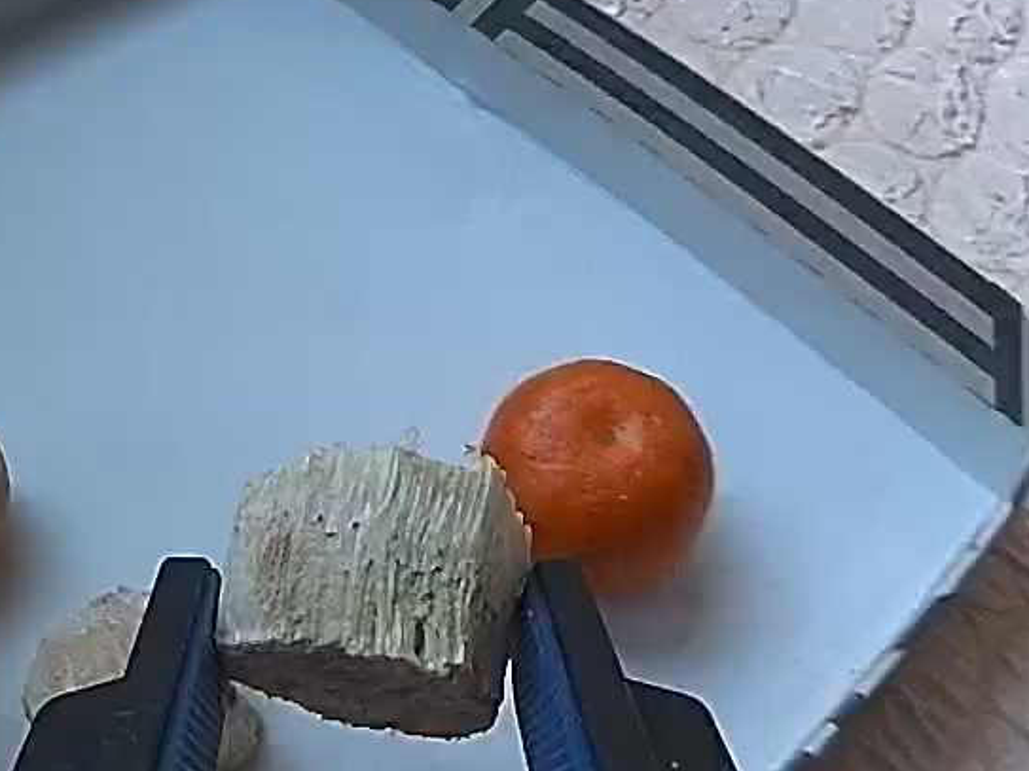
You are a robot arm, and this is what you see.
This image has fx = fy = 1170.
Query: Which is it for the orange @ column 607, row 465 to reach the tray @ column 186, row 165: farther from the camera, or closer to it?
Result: Farther.
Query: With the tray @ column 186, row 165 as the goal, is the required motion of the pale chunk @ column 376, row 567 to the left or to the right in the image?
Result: Left.
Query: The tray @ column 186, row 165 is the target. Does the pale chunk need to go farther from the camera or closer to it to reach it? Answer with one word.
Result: Farther.
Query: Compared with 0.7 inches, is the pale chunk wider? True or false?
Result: True.
